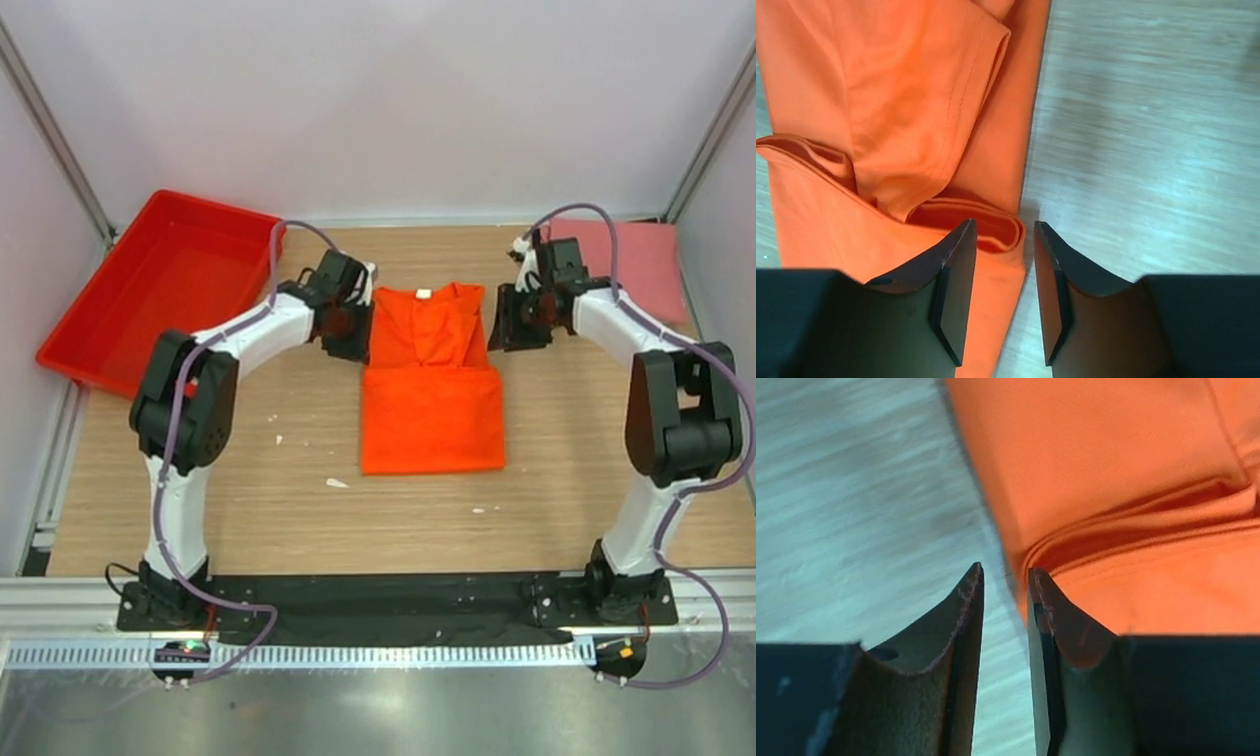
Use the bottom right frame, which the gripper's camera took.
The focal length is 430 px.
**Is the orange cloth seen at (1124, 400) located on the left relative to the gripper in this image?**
No.

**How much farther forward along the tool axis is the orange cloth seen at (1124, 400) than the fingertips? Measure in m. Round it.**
0.06 metres.

